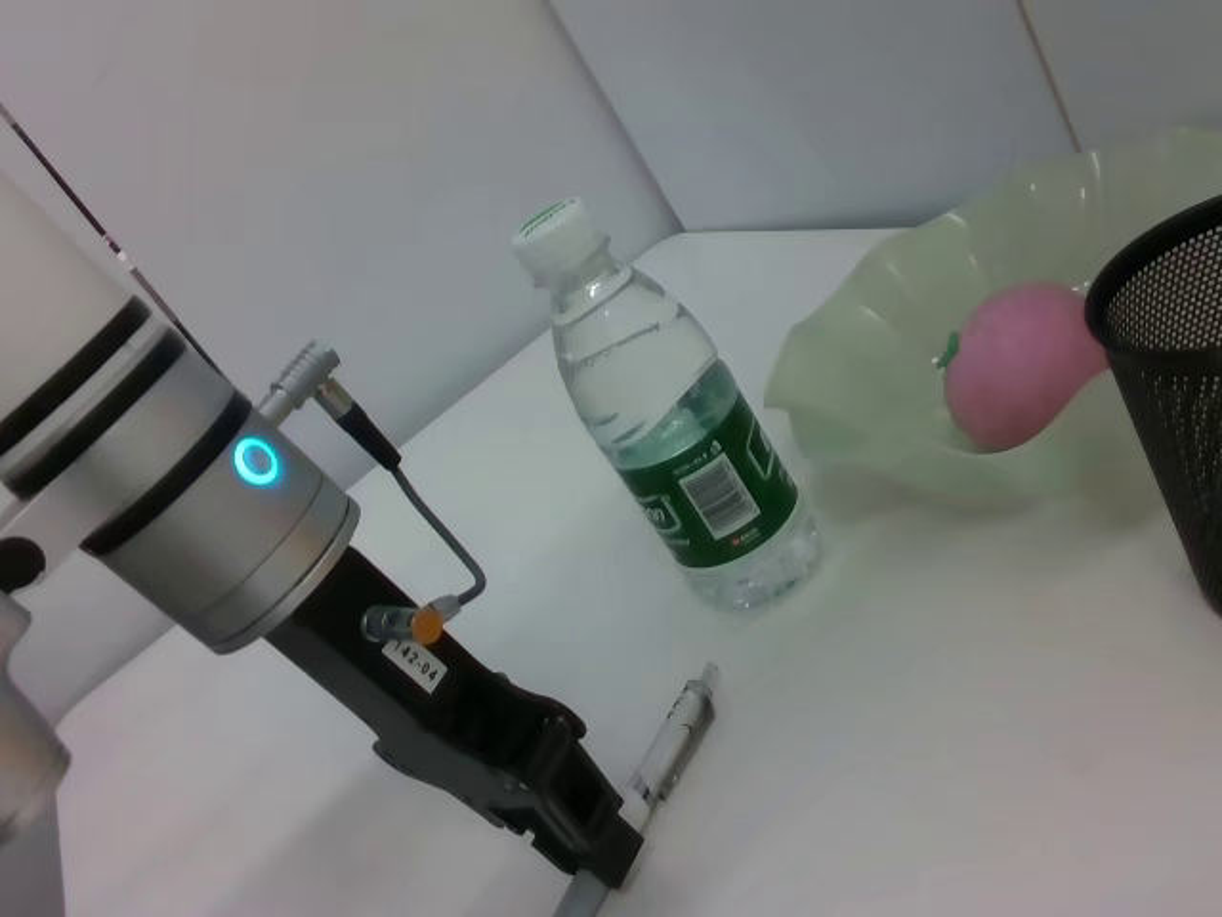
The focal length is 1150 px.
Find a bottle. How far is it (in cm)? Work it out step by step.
Pixel: (663, 409)
Edge pixels: (547, 208), (773, 599)
Apparent span = sqrt((773 - 547)^2 + (599 - 208)^2) = 452 px
Actual span ≈ 17.8 cm
Depth = focal length * actual span / apparent span = 1150 * 17.8 / 452 = 45.3 cm
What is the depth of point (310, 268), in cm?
84.9
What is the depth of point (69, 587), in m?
0.795
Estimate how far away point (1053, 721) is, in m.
0.350
